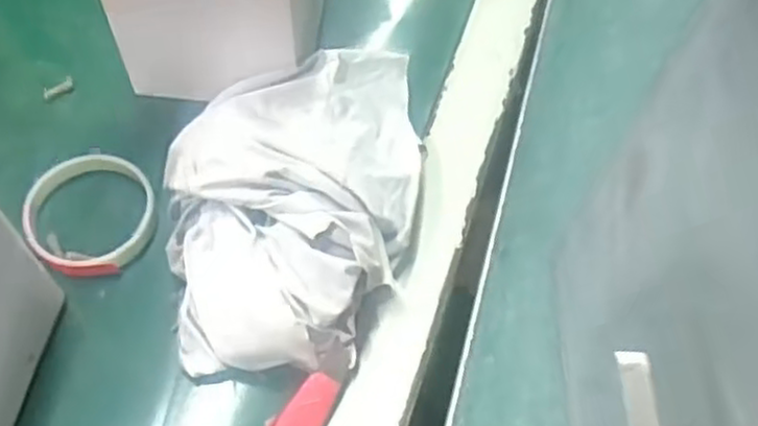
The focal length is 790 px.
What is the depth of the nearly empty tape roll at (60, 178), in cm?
51.9
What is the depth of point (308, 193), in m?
0.462
